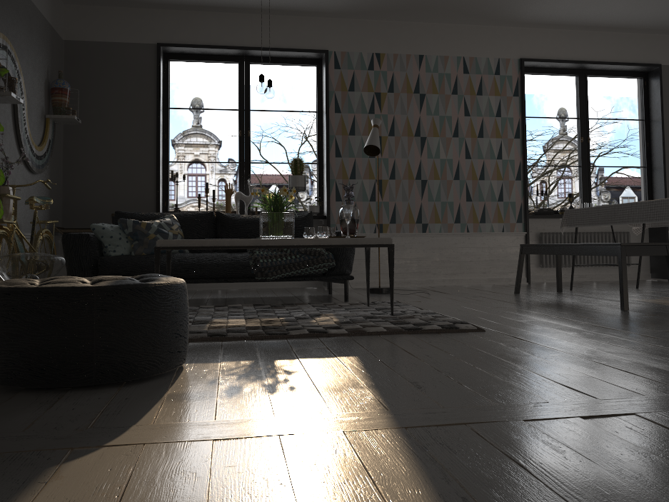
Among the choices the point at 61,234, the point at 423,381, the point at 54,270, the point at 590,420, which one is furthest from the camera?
the point at 61,234

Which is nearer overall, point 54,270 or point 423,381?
point 423,381

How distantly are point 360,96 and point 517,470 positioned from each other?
6.04 meters

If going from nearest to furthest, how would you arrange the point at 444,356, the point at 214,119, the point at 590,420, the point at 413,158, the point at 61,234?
the point at 590,420 < the point at 444,356 < the point at 61,234 < the point at 413,158 < the point at 214,119

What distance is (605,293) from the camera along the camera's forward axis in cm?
580

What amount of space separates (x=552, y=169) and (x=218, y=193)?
93.2ft

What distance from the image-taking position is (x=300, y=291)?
6.47m

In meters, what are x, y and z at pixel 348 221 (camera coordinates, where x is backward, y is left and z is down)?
(-4.25, -0.09, -0.20)

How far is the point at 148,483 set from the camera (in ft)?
4.15

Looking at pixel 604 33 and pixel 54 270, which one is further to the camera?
pixel 604 33

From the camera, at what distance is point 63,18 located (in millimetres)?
6432

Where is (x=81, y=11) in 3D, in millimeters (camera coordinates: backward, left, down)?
(-6455, 2641, -2490)

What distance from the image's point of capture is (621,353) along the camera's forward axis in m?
2.64

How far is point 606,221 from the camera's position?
5.44 m

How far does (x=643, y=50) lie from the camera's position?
7.51 metres

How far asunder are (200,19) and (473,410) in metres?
5.98

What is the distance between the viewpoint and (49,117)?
5.83 metres

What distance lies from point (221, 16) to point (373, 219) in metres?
2.75

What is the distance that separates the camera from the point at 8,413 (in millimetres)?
1810

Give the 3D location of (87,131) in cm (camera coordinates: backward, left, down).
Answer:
(-648, 255, -124)

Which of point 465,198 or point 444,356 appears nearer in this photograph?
point 444,356

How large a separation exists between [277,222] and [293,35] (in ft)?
11.4

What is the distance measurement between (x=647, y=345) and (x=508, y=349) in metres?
0.63
